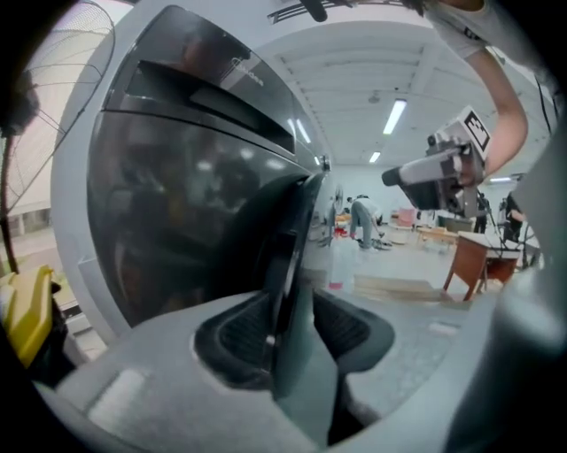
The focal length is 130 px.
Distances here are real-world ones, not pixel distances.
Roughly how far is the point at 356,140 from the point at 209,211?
3842mm

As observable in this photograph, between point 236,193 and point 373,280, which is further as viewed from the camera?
point 373,280

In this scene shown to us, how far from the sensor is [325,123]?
2.33m

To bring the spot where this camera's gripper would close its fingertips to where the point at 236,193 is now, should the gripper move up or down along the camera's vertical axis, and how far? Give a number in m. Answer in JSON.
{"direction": "up", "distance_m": 0.079}

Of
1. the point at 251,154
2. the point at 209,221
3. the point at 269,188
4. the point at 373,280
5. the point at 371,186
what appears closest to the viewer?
the point at 209,221

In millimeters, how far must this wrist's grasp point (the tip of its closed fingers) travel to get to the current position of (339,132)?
3503

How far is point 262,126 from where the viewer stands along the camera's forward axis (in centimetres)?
11.5

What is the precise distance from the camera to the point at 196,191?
0.07 m

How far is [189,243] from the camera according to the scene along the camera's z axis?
0.234 feet

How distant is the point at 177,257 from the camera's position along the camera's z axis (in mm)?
65

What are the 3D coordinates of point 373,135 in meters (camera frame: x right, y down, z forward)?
(1.994, -2.082, 2.427)

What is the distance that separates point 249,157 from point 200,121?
0.158 ft

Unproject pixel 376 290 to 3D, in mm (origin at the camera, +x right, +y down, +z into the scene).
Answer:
(887, 642, 1099)

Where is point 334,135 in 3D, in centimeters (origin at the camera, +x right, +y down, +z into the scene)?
(113.0, -214.8, 274.0)

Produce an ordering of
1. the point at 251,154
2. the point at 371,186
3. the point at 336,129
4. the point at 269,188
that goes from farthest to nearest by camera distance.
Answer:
the point at 371,186
the point at 336,129
the point at 269,188
the point at 251,154

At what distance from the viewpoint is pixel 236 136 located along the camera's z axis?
3.64 inches

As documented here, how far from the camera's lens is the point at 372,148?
2950 millimetres

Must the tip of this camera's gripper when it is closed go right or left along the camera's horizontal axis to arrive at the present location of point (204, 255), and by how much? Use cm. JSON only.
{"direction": "left", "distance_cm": 6.3}

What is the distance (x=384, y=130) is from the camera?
7.016 feet

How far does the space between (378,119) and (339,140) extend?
1.13m

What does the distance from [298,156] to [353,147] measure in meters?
3.98

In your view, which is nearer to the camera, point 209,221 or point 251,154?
point 209,221

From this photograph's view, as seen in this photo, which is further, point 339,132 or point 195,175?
point 339,132

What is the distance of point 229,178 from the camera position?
92 millimetres

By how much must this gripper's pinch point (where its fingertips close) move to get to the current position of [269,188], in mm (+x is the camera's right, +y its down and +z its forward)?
(-25, -91, 24)

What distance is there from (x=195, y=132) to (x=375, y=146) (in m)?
4.15

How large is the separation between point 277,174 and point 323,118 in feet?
9.84
